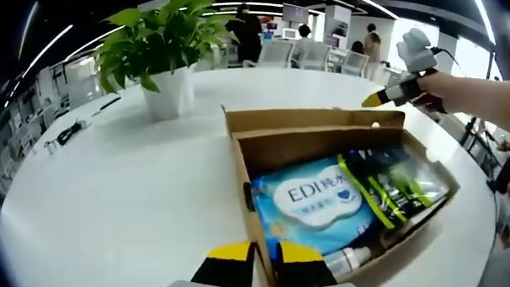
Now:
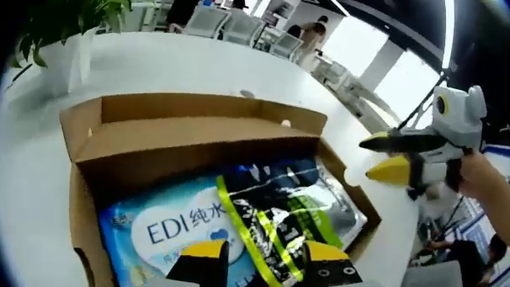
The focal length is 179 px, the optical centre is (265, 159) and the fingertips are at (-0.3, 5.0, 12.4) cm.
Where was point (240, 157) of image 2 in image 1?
[348, 145]
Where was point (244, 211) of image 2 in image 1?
[359, 177]
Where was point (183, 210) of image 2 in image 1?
[315, 179]
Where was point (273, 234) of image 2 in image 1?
[383, 192]
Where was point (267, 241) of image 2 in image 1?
[379, 196]
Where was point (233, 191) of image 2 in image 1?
[350, 163]
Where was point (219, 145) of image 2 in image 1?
[336, 132]
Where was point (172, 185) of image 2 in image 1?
[303, 163]
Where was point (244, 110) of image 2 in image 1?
[340, 119]
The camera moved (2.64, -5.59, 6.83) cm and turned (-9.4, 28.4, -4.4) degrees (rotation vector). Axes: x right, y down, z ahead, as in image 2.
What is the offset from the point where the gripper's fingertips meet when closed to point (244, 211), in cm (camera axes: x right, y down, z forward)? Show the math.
Match in image 1: (359, 177)
Lens distortion: large, but it mostly cancels out here
Corrected for the turn = (359, 177) rotated by (9.4, -28.4, 4.4) degrees = (262, 150)
Disparity in y = 150 - 211 = -61 px
Pixels from centre = 150 - 159 = -9 px
Depth = (focal length · move down - pixels from centre · move ahead) / disparity = (179 · (-5.59) - (-9) · 6.83) / (-61) = (-1000.61 - (-61.47)) / (-61) = -939.14 / (-61) = 15.4 cm
Right of the camera ≈ -1.9 cm
Down from the camera ≈ 4.6 cm
From the fingertips = (right, down, depth) - fingertips = (-1.9, 4.6, 15.4) - (-0.3, 5.0, 12.4) = (-1.6, -0.4, 3.0) cm
Would closing now pinch that exact spot? no
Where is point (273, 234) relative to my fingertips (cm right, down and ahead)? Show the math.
Match in image 1: (383, 192)
Lens distortion: large, but it mostly cancels out here
Corrected for the turn = (383, 192) rotated by (9.4, -28.4, 4.4) degrees = (278, 163)
Disparity in y = 163 - 234 = -71 px
Pixels from centre = 163 - 159 = 4 px
Depth = (focal length · move down - pixels from centre · move ahead) / disparity = (179 · (-5.59) - 4 · 6.83) / (-71) = (-1000.61 - 27.32) / (-71) = -1027.93 / (-71) = 14.5 cm
Right of the camera ≈ 0.7 cm
Down from the camera ≈ 6.5 cm
From the fingertips = (right, down, depth) - fingertips = (0.7, 6.5, 14.5) - (-0.3, 5.0, 12.4) = (1.0, 1.5, 2.1) cm
Would closing now pinch that exact spot? no
